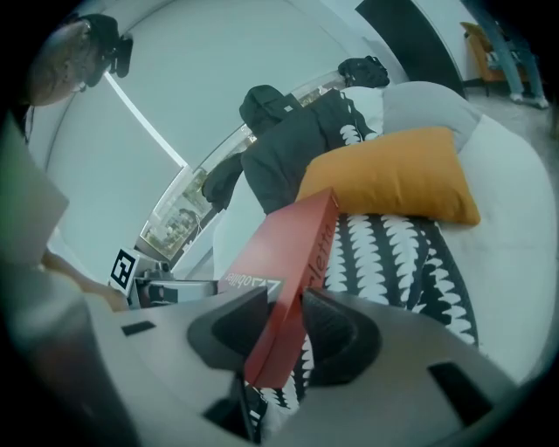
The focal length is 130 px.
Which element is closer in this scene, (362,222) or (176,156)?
(362,222)

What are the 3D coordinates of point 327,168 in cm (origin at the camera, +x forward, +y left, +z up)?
(26.3, -9.1, 11.0)

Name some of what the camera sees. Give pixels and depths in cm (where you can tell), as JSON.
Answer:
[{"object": "black jacket", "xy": [288, 144], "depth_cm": 42.4}, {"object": "broad window", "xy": [175, 219]}]

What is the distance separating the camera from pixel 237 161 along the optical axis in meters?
0.620

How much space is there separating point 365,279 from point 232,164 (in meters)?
0.691

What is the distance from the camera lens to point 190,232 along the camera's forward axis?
0.955 metres

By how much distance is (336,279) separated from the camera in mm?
208

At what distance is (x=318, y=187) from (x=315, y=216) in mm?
139

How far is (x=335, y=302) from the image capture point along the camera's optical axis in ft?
0.231

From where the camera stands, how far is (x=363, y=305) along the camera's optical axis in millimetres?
61

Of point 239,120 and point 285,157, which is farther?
point 239,120

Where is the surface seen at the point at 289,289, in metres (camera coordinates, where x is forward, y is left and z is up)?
(0.110, -0.005, -0.061)

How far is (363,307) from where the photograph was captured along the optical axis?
0.059 meters

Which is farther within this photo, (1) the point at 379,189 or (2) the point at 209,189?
(2) the point at 209,189

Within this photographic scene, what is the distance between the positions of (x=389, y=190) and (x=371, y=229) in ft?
0.256

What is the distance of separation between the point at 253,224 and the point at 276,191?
0.139 m

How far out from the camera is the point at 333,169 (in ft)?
0.810

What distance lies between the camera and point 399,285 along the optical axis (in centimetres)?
13.3
